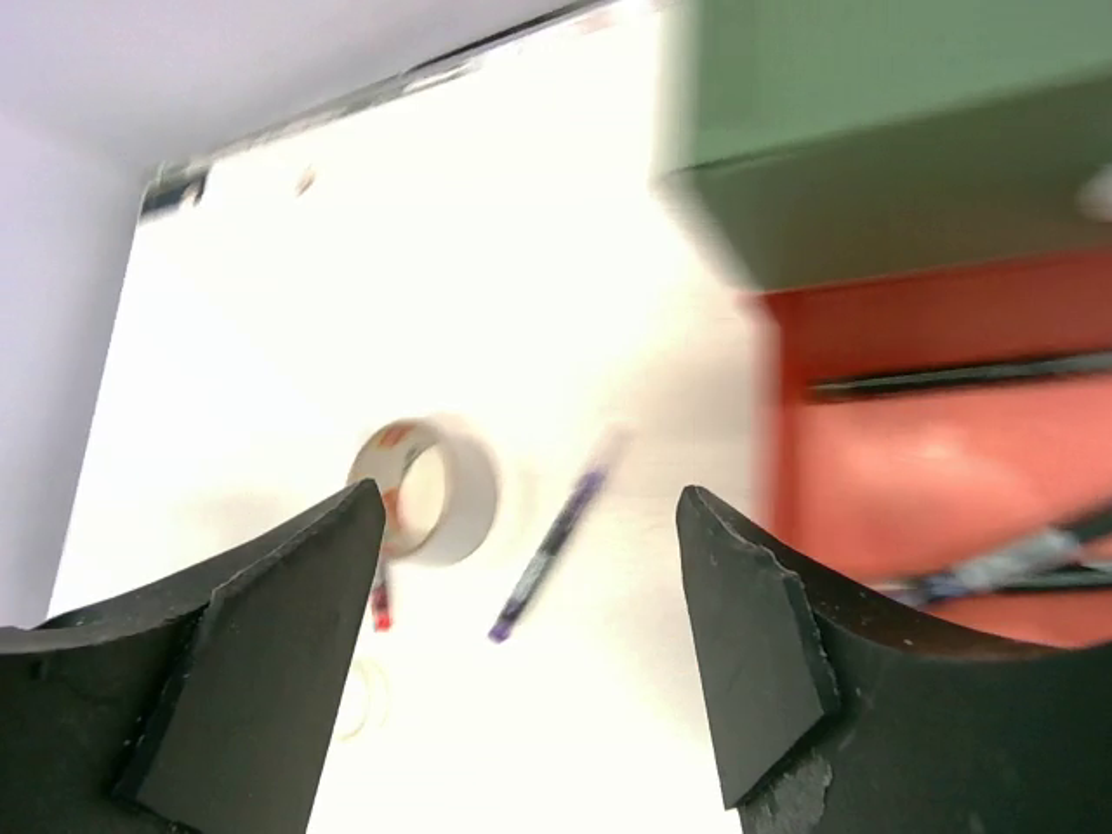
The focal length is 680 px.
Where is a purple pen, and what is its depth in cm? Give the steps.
Pixel: (593, 478)
Edges: (495, 641), (620, 433)
Apparent size = sqrt((620 - 495)^2 + (641 - 433)^2) = 243 px
Actual size ≈ 14.0 cm
Depth = focal length * actual size / apparent size = 680 * 14.0 / 243 = 39.2 cm
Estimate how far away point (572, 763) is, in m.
0.357
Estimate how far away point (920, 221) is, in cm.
15.6
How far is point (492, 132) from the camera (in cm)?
48.8
